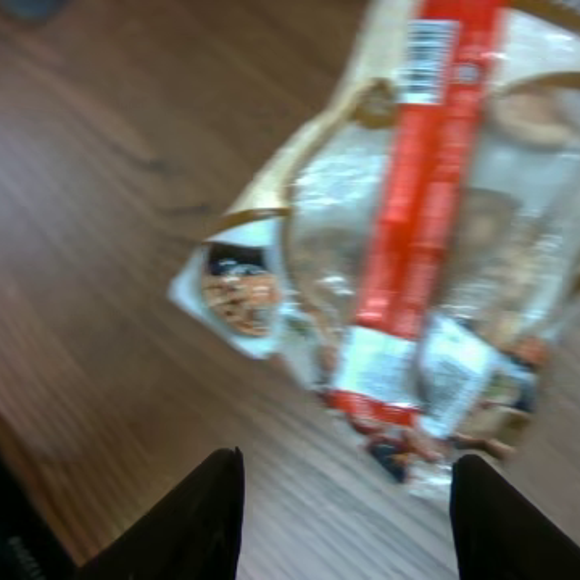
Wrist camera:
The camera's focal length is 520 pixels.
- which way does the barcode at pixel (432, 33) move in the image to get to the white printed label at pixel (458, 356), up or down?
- down
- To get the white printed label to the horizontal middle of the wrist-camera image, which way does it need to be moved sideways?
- left
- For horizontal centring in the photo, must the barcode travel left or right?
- left
